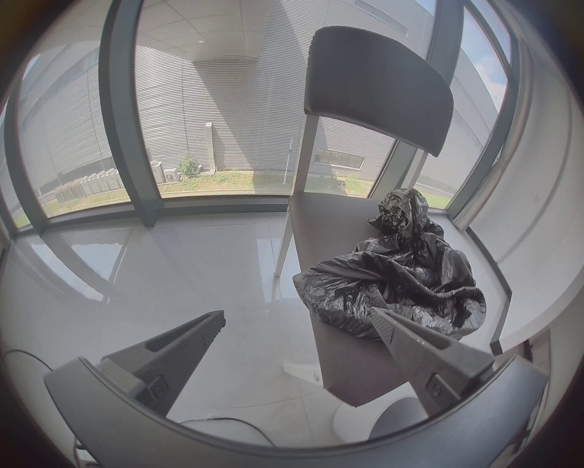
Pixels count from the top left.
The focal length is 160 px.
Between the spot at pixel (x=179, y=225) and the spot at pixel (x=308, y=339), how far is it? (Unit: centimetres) 81.9 centimeters
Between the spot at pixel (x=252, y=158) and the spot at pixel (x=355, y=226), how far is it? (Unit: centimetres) 69.2 centimeters
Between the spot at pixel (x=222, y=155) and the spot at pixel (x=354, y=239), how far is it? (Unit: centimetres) 75.7 centimeters
